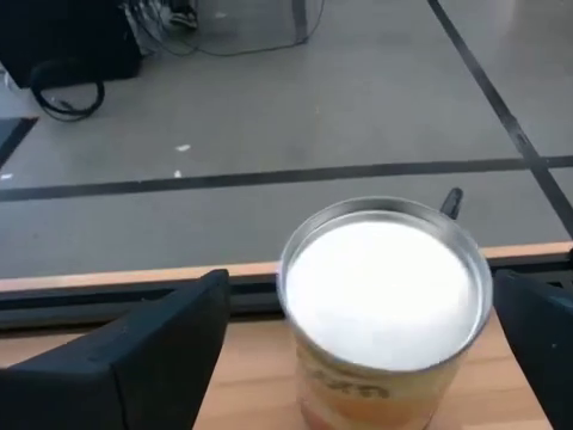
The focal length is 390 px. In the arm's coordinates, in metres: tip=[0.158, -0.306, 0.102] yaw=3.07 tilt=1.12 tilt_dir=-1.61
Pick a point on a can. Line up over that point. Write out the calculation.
Can: pixel (383, 298)
Where the gripper would land: (368, 314)
Gap right in the image ≈ 0.006 m
Gap up in the image ≈ 0.005 m
Image right, in the arm's axes = (cos(yaw), sin(yaw)) = (cos(3.07), sin(3.07)) = (-0.997, 0.072)
Image up, in the arm's axes = (-sin(yaw), cos(yaw)) = (-0.072, -0.997)
Move = gap right · image right + gap up · image up = 0.006 · (-0.997, 0.072) + 0.005 · (-0.072, -0.997) = (-0.006, -0.005) m
New position = tip + move = (0.158, -0.306) + (-0.006, -0.005) = (0.152, -0.311) m
Length of the move = √((-0.006)² + (-0.005)²) = 0.008 m
Lined up before the move (within 0.02 m)? 0.008 < 0.02, so yes
